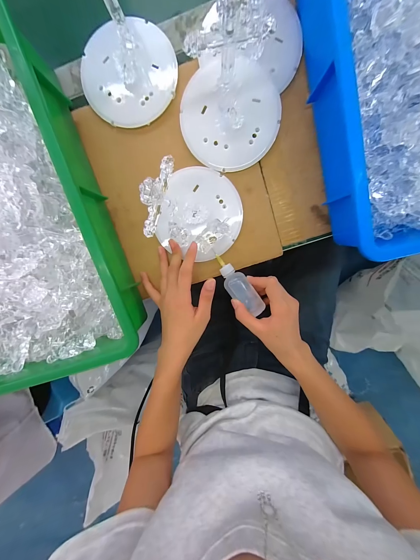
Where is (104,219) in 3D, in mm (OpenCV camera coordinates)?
(-152, -88, 305)

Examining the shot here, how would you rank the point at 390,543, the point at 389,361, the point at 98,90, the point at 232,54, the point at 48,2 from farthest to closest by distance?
the point at 389,361
the point at 48,2
the point at 98,90
the point at 232,54
the point at 390,543

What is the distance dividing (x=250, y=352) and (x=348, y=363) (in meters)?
0.992

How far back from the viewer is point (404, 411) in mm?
1131

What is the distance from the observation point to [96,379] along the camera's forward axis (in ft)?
2.077

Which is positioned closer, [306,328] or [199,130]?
[199,130]

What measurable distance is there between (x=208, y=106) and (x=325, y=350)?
48.3cm

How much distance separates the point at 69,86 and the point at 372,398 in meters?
1.759

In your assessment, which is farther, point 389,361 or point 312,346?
point 389,361

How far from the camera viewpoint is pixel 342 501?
0.689 feet

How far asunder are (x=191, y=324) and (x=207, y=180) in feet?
0.668

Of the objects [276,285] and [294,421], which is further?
[294,421]

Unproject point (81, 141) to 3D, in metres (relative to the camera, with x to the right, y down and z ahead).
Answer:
(-0.186, -0.200, 0.305)

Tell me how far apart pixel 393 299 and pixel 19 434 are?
4.020 feet

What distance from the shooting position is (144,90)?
285 millimetres

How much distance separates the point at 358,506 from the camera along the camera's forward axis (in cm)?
21.4

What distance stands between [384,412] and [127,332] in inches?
63.67

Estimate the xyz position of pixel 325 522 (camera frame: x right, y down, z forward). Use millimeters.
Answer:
(104, 219, 191)

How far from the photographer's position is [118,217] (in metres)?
0.322

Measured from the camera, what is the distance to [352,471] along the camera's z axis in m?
0.318

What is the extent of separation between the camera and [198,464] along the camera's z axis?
0.262 m

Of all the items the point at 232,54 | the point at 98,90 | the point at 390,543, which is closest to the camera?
the point at 390,543

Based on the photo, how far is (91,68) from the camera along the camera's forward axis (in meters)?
0.287
